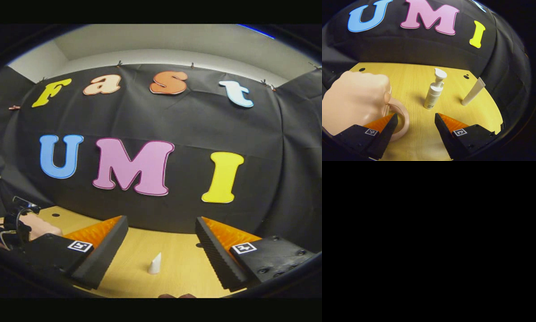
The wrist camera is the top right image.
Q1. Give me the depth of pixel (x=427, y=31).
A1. That's 39.2 centimeters.

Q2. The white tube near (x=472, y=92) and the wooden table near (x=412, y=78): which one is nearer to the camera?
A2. The white tube sits closer.

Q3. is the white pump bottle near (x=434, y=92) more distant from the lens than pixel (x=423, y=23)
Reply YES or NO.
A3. NO

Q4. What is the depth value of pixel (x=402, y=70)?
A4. 51.0 centimeters.

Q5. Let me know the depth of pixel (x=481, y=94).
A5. I'd estimate 45.6 centimeters.

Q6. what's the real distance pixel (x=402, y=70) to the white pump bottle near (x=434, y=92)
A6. Around 36.1 centimeters.

